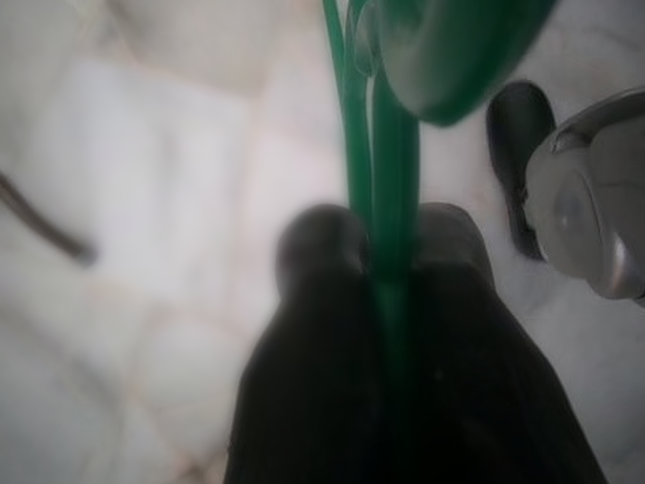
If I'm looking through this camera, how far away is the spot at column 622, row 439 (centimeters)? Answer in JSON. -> {"answer_cm": 62.8}
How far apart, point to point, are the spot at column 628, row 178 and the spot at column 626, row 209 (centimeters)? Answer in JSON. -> {"answer_cm": 1.3}
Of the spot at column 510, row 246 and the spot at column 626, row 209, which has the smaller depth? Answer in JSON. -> {"answer": "spot at column 626, row 209"}
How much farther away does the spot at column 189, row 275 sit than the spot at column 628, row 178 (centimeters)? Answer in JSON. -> {"answer_cm": 48.3}
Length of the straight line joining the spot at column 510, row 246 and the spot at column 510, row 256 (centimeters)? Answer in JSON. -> {"answer_cm": 1.2}
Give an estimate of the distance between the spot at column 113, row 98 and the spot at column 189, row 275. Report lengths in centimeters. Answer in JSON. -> {"answer_cm": 24.1}
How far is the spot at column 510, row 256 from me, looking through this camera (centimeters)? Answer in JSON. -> {"answer_cm": 60.9}
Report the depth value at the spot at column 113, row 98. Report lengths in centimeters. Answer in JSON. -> {"answer_cm": 67.1}
